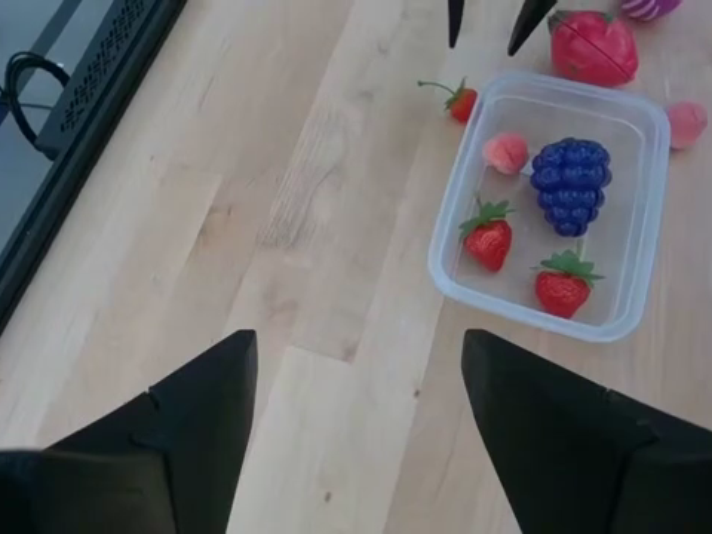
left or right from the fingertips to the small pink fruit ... Right.
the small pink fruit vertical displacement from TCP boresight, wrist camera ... Up 20 millimeters.
